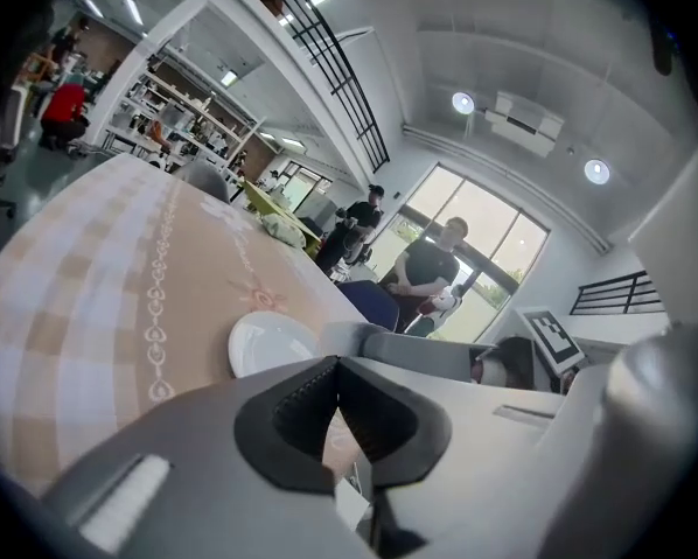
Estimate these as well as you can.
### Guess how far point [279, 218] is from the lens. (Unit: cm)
It's 56.8 cm away.

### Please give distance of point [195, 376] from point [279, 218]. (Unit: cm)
approx 56.2 cm

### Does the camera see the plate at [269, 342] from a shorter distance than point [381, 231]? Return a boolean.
true

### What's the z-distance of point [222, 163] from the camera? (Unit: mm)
1961 mm or so.

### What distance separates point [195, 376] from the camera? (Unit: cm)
The camera is 10.2 cm from point [195, 376].

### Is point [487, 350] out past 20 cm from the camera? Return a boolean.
false

